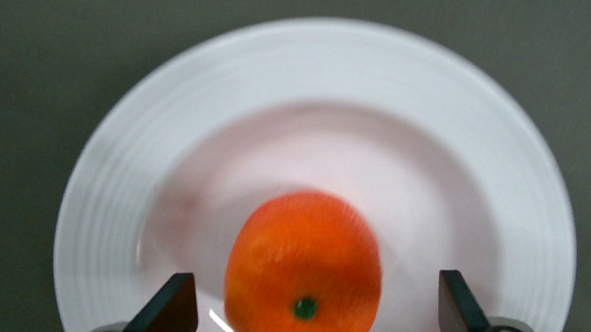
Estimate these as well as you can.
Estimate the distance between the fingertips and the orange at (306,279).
17mm.
